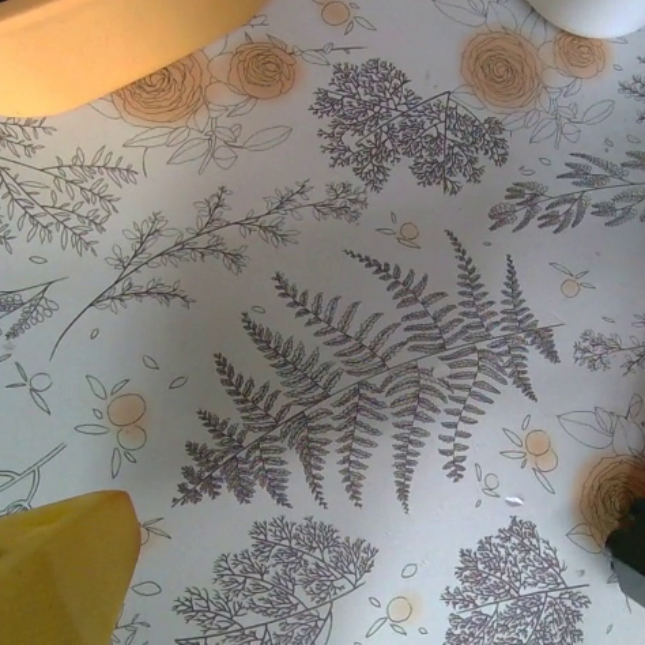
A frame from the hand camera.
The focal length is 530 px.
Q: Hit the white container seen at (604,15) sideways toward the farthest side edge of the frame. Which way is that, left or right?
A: Left.
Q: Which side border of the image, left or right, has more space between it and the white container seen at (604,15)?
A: Left.
